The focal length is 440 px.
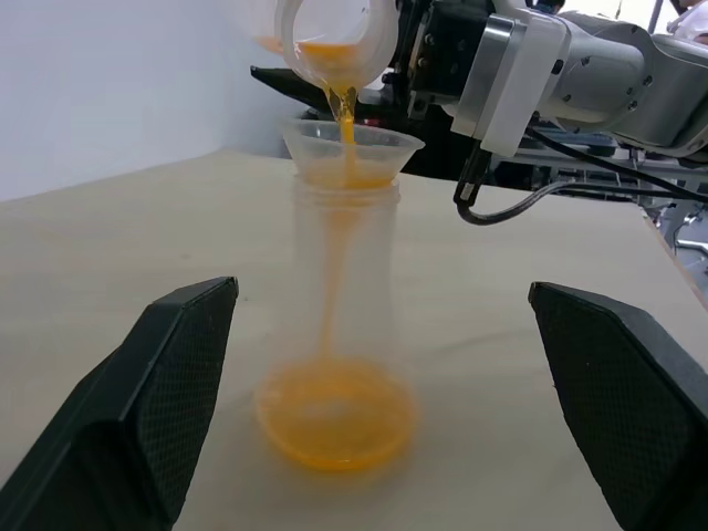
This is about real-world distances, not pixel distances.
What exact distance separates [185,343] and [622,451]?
7.2cm

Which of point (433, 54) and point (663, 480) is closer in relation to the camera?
point (663, 480)

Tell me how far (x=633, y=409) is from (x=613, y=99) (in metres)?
0.21

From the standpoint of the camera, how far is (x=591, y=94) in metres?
0.22

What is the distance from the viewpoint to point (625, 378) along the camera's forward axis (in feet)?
0.22

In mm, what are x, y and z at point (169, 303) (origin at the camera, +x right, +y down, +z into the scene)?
(-32, 6, 76)

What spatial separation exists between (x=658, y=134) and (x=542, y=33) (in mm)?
111

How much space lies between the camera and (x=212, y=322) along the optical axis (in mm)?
84

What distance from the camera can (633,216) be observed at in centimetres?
64.0

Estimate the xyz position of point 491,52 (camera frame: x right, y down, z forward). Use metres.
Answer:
(0.059, -0.092, 0.185)

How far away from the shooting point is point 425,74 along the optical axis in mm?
195

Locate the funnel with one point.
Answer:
(352, 144)

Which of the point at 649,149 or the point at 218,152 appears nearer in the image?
the point at 649,149

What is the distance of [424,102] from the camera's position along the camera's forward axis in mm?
205

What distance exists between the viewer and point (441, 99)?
0.20 m

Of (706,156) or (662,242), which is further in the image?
(662,242)

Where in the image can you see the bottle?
(341,321)

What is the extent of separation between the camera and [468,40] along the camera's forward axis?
18.7cm
